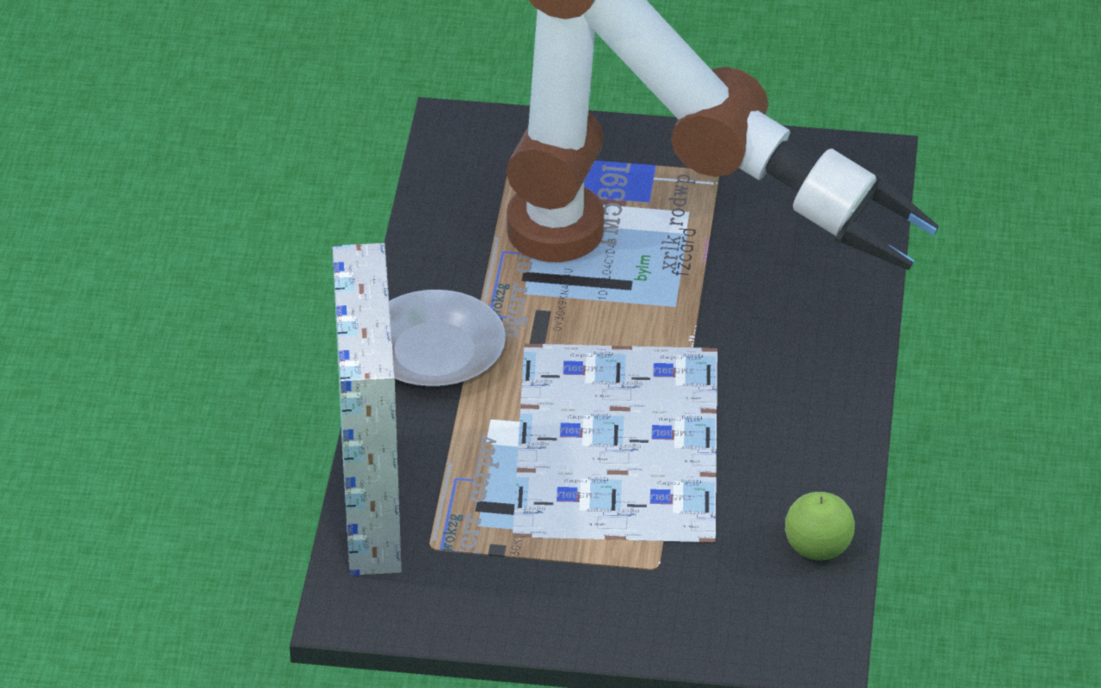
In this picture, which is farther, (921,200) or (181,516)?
(921,200)

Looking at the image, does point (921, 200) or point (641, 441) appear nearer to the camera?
point (641, 441)

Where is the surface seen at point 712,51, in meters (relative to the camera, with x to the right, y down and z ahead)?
(0.250, -0.451, 6.424)

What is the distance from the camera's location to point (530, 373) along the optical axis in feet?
14.778

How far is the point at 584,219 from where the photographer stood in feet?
15.220

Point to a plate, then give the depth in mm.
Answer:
(443, 337), 4542 mm

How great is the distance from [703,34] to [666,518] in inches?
87.29

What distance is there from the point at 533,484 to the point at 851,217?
0.463 m

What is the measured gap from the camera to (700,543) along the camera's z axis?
4.316 meters

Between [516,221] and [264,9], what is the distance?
76.74 inches

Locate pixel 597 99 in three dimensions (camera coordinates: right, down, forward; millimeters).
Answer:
(71, -372, 6338)

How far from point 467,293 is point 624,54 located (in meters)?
0.341

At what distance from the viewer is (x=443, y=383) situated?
4.462m

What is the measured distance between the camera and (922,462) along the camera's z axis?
5.752m

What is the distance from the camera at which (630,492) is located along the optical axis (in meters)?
4.369

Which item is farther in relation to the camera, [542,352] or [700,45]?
[700,45]

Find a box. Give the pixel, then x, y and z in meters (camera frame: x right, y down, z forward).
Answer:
(367, 408), at (-0.181, 0.064, 4.126)

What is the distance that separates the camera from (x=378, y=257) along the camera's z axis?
4232 millimetres

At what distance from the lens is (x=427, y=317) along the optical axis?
179.59 inches
